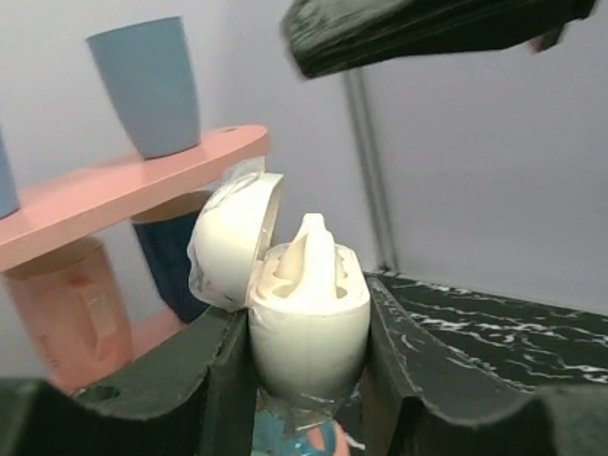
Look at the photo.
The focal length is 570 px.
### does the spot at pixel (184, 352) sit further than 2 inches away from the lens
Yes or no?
Yes.

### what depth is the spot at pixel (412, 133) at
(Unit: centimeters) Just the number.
93.1

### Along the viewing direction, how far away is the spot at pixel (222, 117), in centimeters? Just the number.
81.3

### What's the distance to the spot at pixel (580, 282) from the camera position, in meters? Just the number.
0.821

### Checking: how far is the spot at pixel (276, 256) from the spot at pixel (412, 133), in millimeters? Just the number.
846

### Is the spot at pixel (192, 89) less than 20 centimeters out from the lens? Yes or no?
No.

